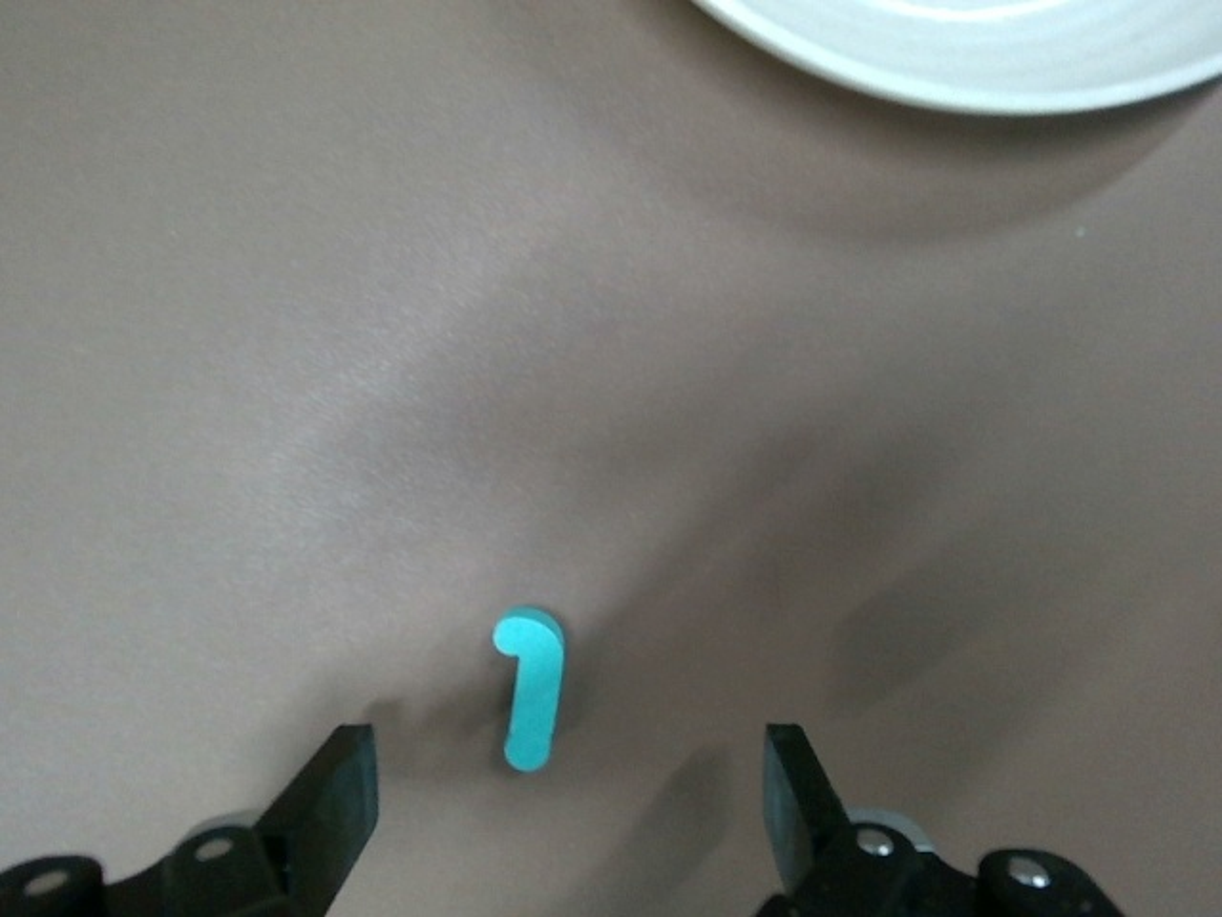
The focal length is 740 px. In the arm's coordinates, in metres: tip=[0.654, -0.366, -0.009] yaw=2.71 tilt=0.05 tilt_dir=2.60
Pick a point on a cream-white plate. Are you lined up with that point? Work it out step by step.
Cream-white plate: at (957, 56)
Going straight down, the gripper lands at: (570, 746)
Offset right in the picture ~ 0.084 m
Offset up in the picture ~ 0.145 m
Picture right, in the arm's axes = (cos(yaw), sin(yaw)) = (cos(2.71), sin(2.71)) = (-0.908, 0.418)
Picture up, in the arm's axes = (-sin(yaw), cos(yaw)) = (-0.418, -0.908)
Move = offset right * picture right + offset up * picture up = 0.084 * (-0.908, 0.418) + 0.145 * (-0.418, -0.908) = (-0.137, -0.097) m
New position = tip + move = (0.654, -0.366) + (-0.137, -0.097) = (0.517, -0.463) m
Distance to move = sqrt((-0.137)**2 + (-0.097)**2) = 0.168 m
Lined up (within 0.02 m)? 0.168 >= 0.02, so no
